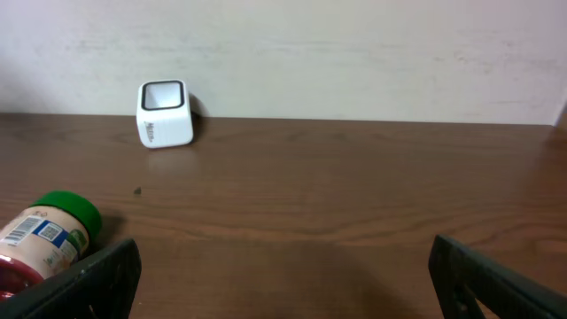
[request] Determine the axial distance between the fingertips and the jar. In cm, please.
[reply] 12.2 centimeters
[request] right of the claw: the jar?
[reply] nope
